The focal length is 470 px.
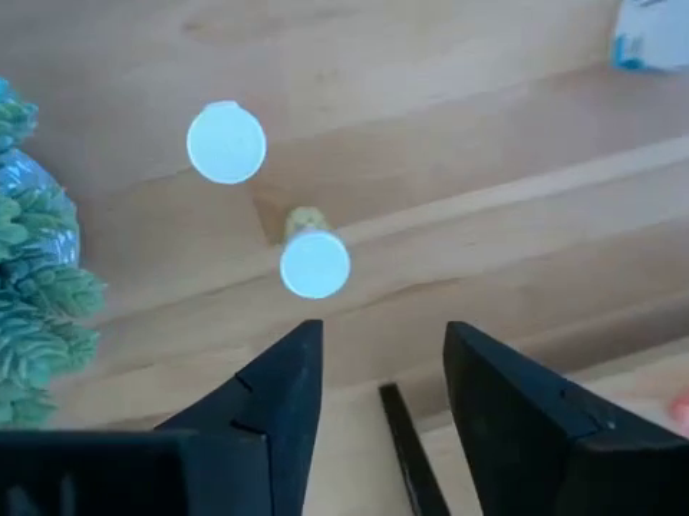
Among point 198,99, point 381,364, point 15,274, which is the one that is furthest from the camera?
point 381,364

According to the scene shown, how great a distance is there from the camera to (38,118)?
0.20m

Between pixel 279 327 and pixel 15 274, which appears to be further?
pixel 279 327

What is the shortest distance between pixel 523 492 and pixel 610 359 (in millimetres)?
264

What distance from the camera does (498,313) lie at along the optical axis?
26.6 cm

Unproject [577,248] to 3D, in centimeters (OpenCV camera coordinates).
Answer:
(13.0, -0.5, 25.9)

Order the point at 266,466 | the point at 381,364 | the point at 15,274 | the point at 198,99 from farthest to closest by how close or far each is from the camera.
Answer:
1. the point at 381,364
2. the point at 198,99
3. the point at 15,274
4. the point at 266,466

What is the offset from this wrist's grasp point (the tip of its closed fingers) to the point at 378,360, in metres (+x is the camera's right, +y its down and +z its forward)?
(0.010, 0.039, 0.157)

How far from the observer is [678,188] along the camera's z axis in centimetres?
25.5

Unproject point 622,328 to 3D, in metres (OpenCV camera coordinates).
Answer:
(0.169, 0.043, 0.282)

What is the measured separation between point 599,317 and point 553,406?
246 mm

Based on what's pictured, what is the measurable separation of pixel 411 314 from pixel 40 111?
0.20 meters

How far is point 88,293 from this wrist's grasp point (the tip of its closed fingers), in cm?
10.1

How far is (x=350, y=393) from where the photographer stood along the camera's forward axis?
0.27 meters

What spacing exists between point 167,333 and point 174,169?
0.09 m

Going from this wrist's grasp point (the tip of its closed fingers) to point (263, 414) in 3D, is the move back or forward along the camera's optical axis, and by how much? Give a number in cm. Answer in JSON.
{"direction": "back", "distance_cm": 4.7}

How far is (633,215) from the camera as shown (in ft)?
0.84

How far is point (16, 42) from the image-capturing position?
190 mm

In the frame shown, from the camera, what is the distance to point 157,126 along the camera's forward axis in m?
0.21

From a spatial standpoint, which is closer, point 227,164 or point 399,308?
point 227,164

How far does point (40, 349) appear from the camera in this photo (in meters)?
0.12

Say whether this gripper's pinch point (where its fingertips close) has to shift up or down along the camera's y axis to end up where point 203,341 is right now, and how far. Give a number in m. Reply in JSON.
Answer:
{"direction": "down", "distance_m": 0.025}

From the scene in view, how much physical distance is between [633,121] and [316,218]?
170 millimetres

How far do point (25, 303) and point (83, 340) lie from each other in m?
0.02

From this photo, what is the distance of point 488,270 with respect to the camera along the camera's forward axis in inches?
10.07

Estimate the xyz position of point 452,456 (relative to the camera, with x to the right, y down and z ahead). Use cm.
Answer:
(5.6, 10.3, 23.9)
